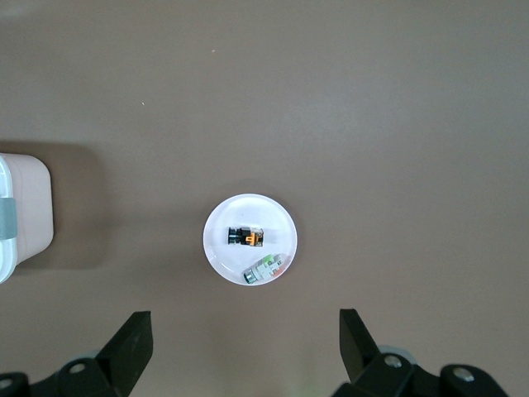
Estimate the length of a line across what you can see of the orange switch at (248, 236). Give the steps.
True size ≈ 6.8 cm
Edge pixels: (228, 236), (263, 236)
Apparent size = 263 - 228 = 35 px
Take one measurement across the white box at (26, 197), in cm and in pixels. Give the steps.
True size ≈ 19.2 cm
Edge pixels: (26, 155), (26, 259)
Apparent size = 259 - 155 = 104 px
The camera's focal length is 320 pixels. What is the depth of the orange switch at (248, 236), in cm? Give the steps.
Distance = focal length · true size / apparent size = 320 · 6.8 / 35 = 62.2 cm
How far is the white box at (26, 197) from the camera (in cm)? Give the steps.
Distance = focal length · true size / apparent size = 320 · 19.2 / 104 = 59.1 cm
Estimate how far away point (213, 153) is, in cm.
62.5
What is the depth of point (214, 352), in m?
0.681
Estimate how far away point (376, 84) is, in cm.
60.0
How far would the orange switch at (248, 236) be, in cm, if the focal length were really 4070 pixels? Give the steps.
Distance = focal length · true size / apparent size = 4070 · 6.8 / 35 = 790.7 cm
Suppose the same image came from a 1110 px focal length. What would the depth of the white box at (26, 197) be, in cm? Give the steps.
Distance = focal length · true size / apparent size = 1110 · 19.2 / 104 = 204.9 cm
